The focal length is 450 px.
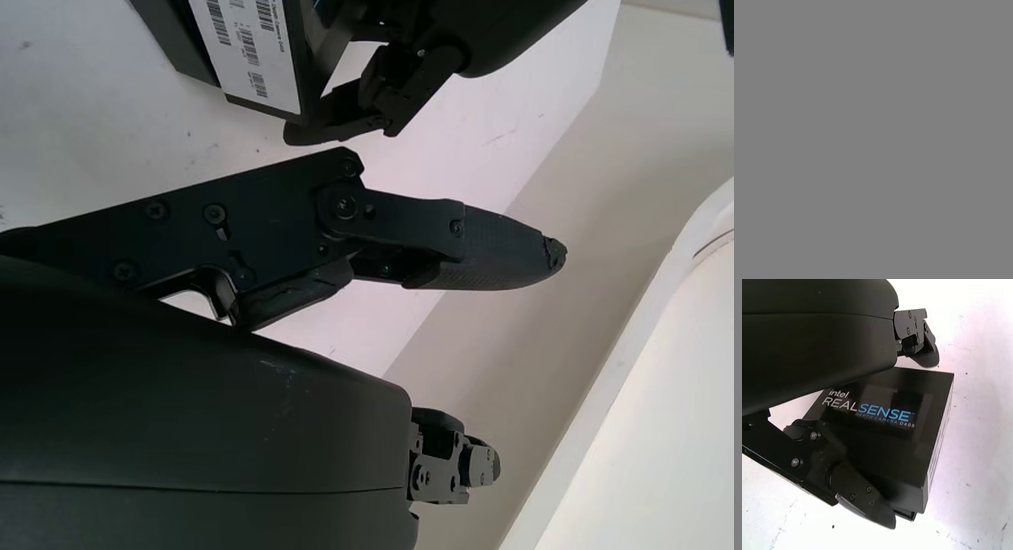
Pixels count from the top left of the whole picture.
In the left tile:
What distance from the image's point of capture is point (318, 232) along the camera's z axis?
0.08 meters

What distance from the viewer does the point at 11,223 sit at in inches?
7.54
